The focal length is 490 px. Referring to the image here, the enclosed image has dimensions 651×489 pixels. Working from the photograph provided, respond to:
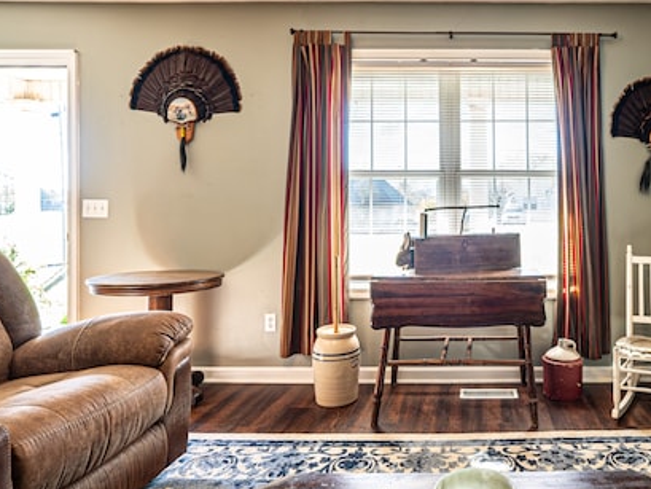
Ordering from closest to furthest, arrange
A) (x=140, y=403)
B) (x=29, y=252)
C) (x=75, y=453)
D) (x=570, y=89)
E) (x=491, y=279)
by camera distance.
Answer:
(x=75, y=453)
(x=140, y=403)
(x=491, y=279)
(x=570, y=89)
(x=29, y=252)

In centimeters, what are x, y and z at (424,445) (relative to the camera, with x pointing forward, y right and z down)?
(226, 46, 93)

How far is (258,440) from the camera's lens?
2428 mm

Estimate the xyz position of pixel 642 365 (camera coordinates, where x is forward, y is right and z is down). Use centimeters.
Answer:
(304, 207, 79)

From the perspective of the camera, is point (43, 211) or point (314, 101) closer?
point (314, 101)

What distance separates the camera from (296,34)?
3.22 m

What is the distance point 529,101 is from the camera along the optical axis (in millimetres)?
3176

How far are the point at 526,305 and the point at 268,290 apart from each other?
5.42 ft

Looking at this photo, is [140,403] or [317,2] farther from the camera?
[317,2]

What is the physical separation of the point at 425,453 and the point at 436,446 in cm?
9

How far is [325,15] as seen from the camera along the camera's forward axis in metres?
3.25

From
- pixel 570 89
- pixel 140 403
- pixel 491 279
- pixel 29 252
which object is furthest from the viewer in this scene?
pixel 29 252

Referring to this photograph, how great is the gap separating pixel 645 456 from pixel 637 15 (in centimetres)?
270

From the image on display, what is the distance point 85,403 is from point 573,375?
245cm

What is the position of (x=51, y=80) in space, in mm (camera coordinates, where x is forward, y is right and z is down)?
(5400, -2794, -1691)

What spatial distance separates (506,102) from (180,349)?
2.52 metres

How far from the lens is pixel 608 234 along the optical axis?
3.06m

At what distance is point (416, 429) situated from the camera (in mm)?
2447

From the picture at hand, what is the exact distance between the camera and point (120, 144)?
3.42m

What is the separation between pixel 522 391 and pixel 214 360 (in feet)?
6.52

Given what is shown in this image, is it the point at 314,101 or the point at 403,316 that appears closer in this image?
the point at 403,316

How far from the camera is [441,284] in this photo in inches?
98.2

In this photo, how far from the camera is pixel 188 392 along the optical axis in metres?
2.18
